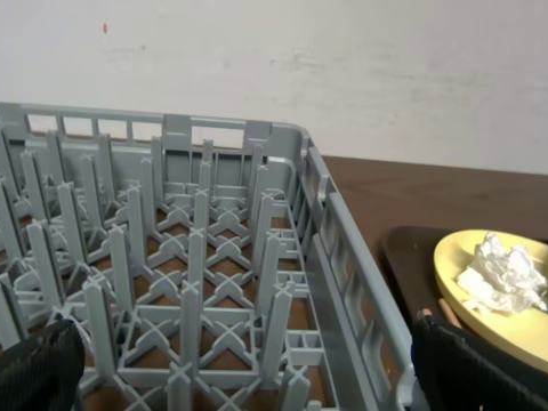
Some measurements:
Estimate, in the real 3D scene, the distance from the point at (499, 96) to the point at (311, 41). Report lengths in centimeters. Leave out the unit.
31.2
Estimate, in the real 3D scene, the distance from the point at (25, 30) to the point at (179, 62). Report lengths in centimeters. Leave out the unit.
22.3
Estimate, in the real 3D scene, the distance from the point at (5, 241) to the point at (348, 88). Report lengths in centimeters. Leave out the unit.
49.1
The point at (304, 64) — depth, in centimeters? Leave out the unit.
55.5
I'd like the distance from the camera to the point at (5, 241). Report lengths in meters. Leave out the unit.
0.294
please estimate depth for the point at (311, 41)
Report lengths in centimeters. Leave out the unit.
54.0
